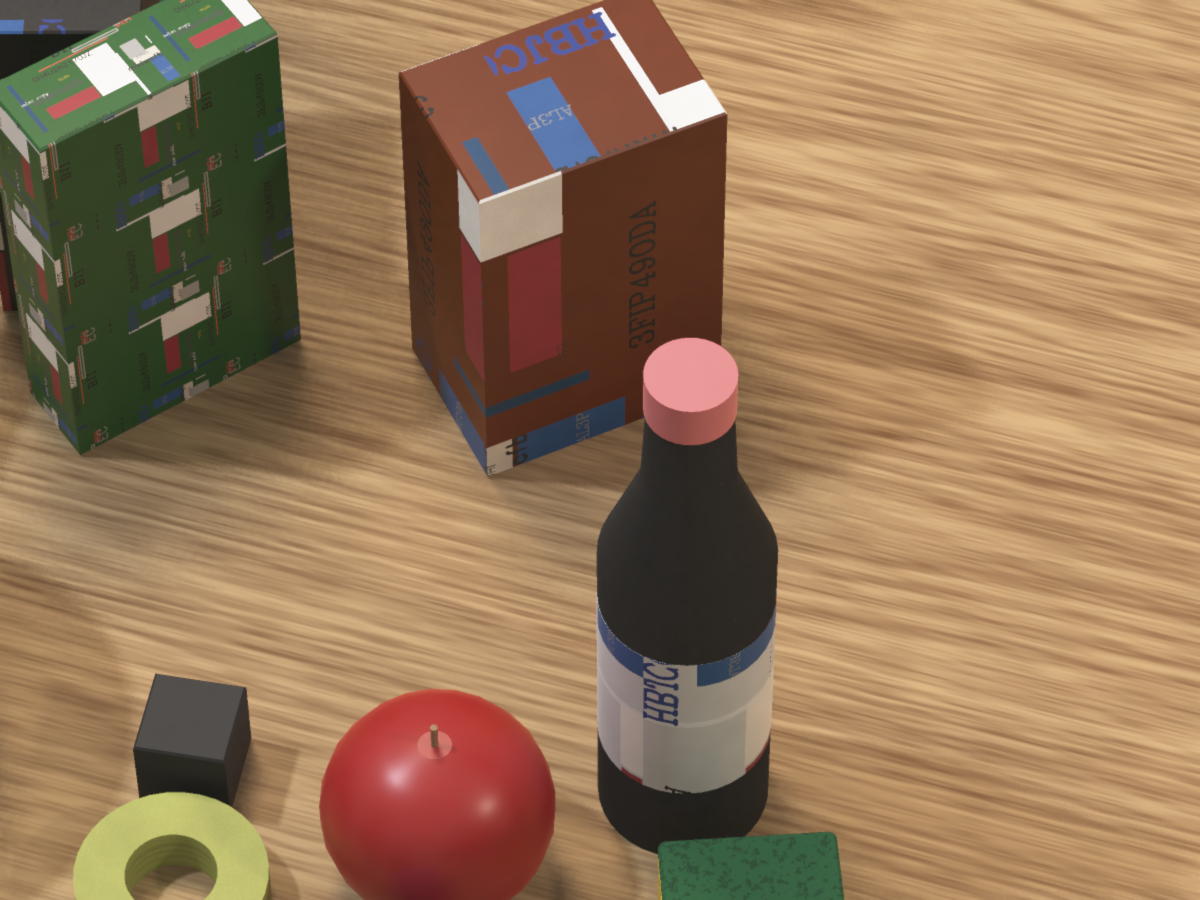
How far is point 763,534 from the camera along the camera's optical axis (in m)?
1.671

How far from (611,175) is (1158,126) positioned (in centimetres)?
29.8

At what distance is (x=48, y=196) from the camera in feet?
5.805

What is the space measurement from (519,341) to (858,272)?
17.3cm

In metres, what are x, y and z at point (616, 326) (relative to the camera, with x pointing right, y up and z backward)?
(0.006, 0.045, -1.844)

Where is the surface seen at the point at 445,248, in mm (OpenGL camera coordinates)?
(-55, 72, -1818)

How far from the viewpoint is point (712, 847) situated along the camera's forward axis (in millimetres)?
1732

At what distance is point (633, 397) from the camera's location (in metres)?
1.881

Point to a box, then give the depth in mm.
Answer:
(148, 213), 1809 mm

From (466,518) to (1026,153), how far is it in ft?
0.910

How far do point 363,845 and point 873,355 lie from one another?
1.044 ft

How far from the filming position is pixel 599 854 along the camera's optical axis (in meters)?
1.776

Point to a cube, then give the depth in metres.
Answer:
[192, 738], 1.767 metres

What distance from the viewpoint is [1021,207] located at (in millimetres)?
1958

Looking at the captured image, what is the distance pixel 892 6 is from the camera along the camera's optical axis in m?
2.022

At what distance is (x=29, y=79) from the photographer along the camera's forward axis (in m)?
1.770

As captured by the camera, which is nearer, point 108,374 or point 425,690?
point 425,690
